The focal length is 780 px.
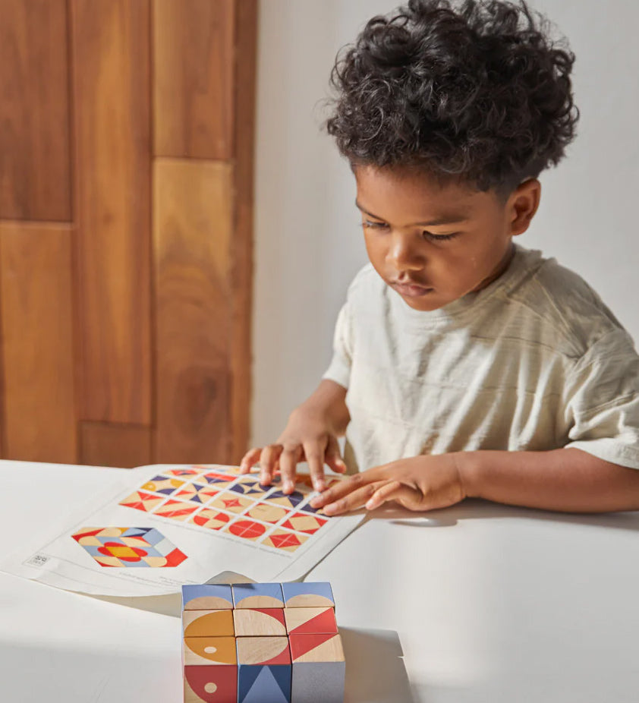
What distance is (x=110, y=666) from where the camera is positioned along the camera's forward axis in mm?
503

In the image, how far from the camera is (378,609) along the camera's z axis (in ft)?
1.92

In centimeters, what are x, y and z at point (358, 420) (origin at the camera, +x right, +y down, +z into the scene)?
(5, 9, 106)

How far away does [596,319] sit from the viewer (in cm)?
85

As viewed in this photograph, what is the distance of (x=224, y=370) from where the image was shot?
1.65 meters

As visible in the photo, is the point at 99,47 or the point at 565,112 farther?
the point at 99,47

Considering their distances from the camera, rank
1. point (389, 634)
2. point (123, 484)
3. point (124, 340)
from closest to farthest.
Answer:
point (389, 634) → point (123, 484) → point (124, 340)

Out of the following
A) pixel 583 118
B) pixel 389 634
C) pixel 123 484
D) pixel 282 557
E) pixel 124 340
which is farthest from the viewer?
pixel 124 340

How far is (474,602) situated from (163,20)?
4.07 feet

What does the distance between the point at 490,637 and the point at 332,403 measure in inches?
20.9

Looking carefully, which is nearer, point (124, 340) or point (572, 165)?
point (572, 165)

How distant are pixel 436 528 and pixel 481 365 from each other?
275mm

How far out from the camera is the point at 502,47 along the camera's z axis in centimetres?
80

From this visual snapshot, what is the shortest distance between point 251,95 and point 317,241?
312 millimetres

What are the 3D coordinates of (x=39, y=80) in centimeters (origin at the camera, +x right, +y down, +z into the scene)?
(-54, -52, 151)

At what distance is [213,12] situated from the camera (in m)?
1.44

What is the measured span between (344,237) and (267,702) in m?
1.19

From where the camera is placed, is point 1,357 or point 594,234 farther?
point 1,357

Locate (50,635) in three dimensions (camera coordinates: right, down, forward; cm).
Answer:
(-18, 19, 54)

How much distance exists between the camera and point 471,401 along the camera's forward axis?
3.10ft

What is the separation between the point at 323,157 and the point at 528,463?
930mm

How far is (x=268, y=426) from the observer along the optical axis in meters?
1.73

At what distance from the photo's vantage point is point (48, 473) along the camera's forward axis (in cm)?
79
